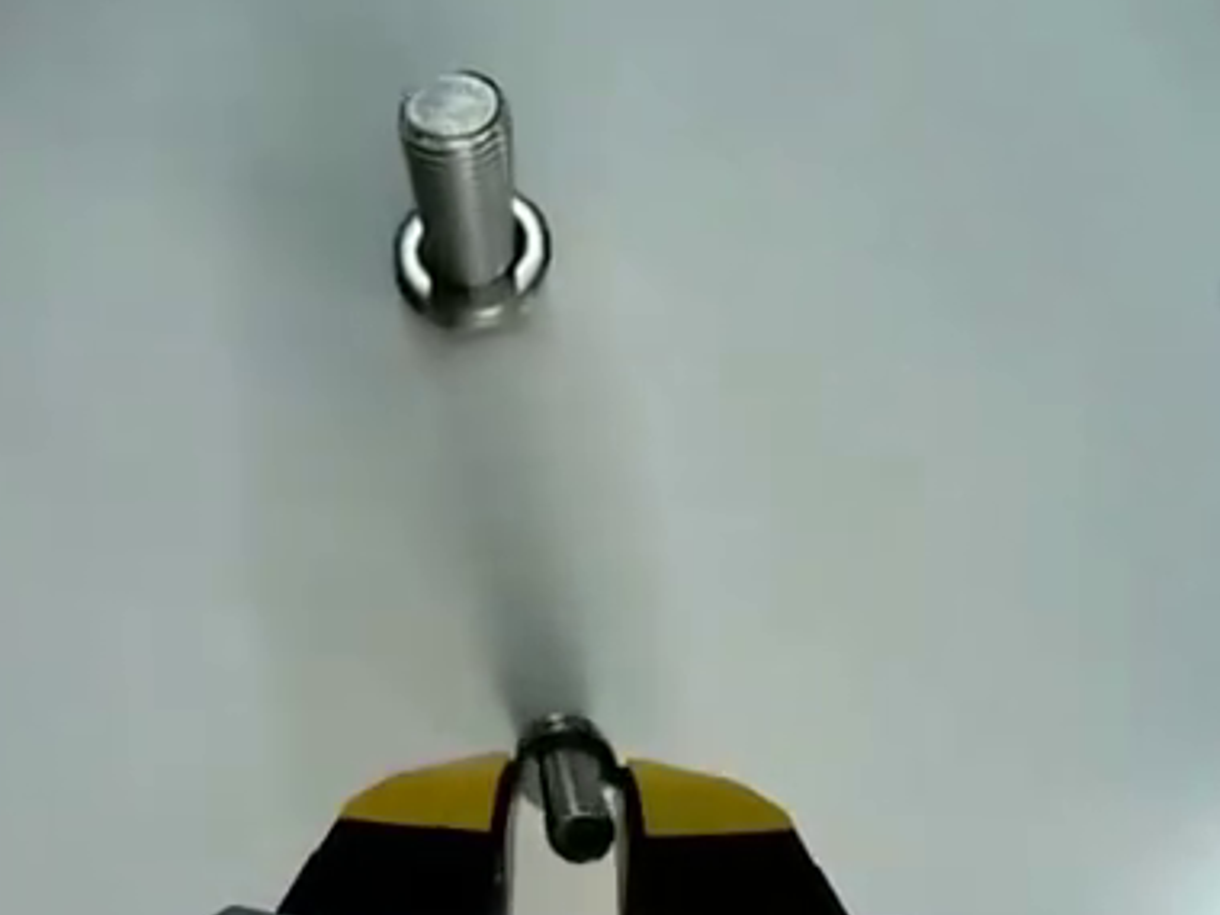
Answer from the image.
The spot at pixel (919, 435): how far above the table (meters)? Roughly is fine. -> 0.00 m
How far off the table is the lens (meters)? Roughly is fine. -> 0.15 m
